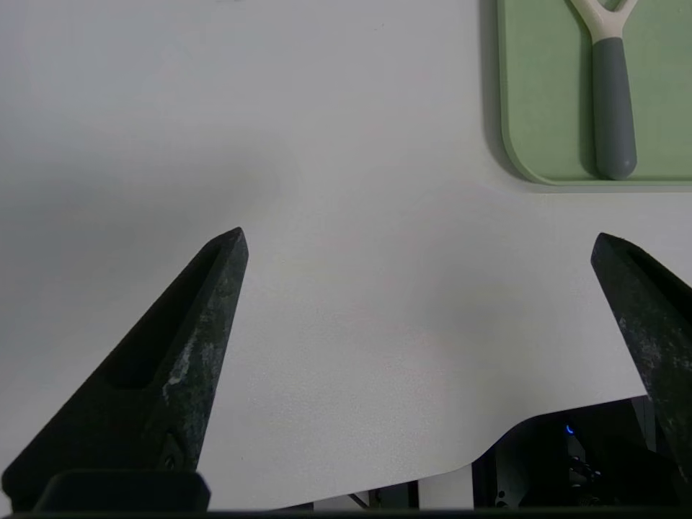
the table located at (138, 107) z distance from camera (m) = 0.23
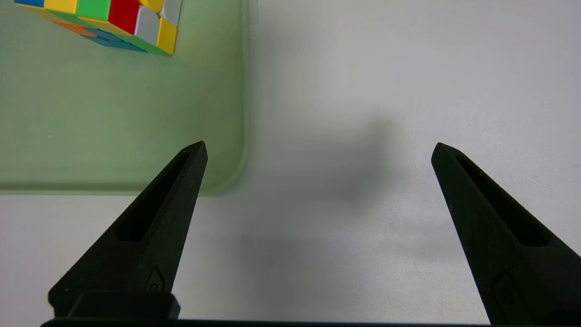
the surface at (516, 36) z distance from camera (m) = 0.17
